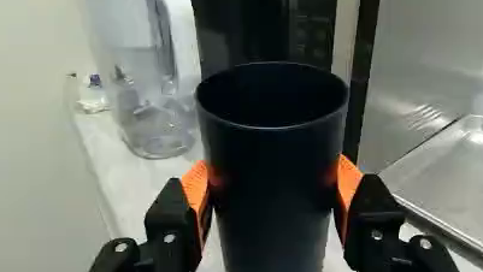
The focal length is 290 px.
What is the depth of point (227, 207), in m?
0.15
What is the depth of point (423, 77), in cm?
35.3
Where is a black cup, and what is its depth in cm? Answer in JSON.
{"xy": [271, 117], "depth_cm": 19.8}
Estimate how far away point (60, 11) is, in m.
0.62
